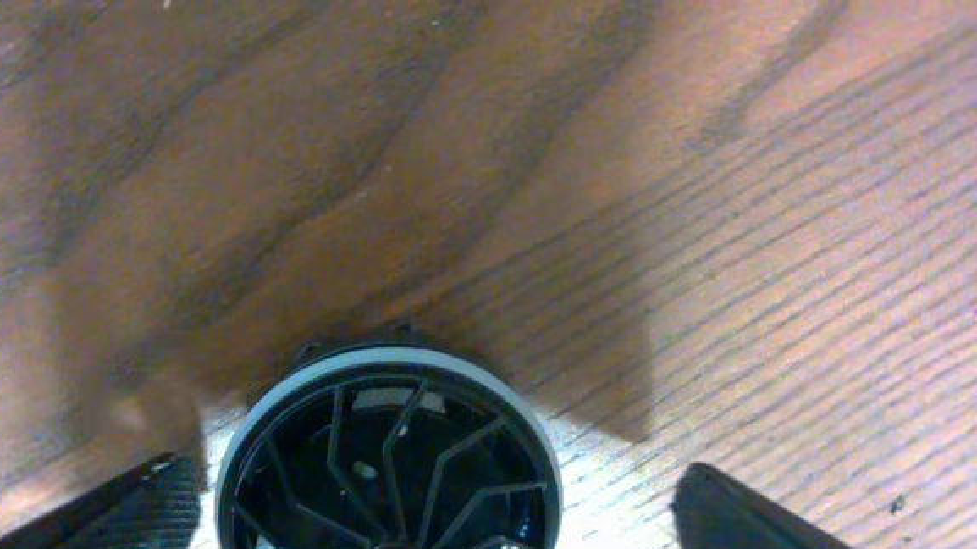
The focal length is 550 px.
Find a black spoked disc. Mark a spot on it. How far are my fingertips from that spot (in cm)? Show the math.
Where the fingertips would meet: pixel (429, 504), depth ~ 9.5 cm
Black spoked disc: pixel (386, 458), depth ~ 7.6 cm
Ahead = object depth - fingertip depth = 7.6 - 9.5 = -1.9 cm
Right of the fingertips ~ -0.6 cm
Down from the fingertips ~ -1.3 cm
Straight-line distance = sqrt(ahead**2 + right**2 + down**2) = sqrt((-1.9)**2 + (-0.6)**2 + (-1.3)**2) = 2.4 cm
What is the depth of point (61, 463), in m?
0.097
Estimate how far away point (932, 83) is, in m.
0.096
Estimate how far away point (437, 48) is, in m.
0.088
